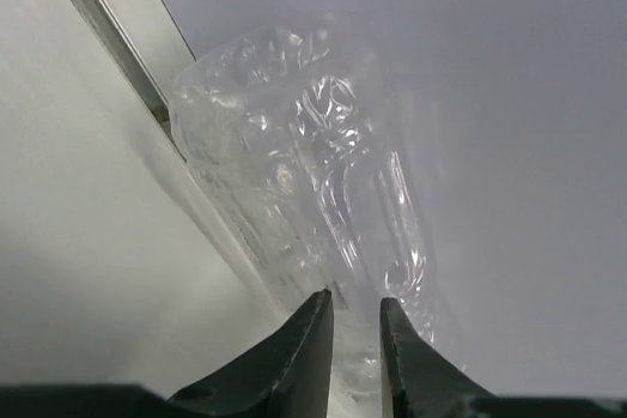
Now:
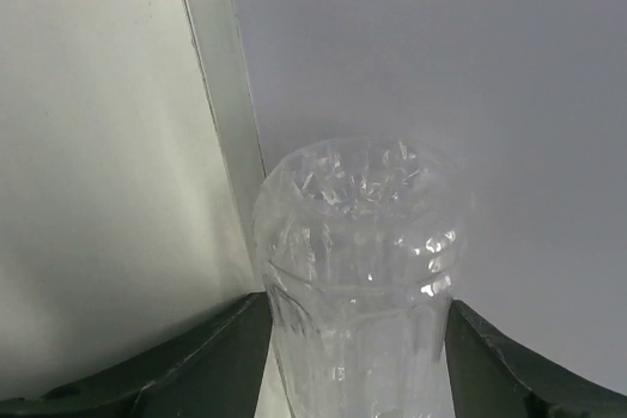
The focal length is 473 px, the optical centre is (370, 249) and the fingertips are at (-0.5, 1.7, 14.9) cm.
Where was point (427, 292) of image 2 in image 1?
[353, 136]
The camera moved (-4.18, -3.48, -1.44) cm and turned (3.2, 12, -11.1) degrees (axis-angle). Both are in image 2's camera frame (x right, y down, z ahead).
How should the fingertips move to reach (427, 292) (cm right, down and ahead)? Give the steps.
Same point in image 1: (353, 136)
Lens distortion: small
With the camera's turn undone = (353, 136) rotated by (-3.2, -12, 11.1) degrees = (273, 150)
Disparity in x = 273 - 427 = -154 px
Pixels from centre = 273 - 370 = -97 px
Depth = (focal length * move right - pixels from centre * move ahead) / disparity = (473 * (-4.18) - (-97) * (-1.44)) / (-154) = (-1977.14 - 139.68) / (-154) = -2116.82 / (-154) = 13.7 cm
Right of the camera = (x - centre x) * depth / focal length = (427 - 370) * 13.7 / 473 = 1.7 cm
Down from the camera = (y - centre y) * depth / focal length = (292 - 249) * 13.7 / 473 = 1.2 cm
Offset = (right, down, depth) - fingertips = (1.7, 1.2, 13.7) - (-0.5, 1.7, 14.9) = (2.2, -0.5, -1.2) cm
Between the fingers? maybe
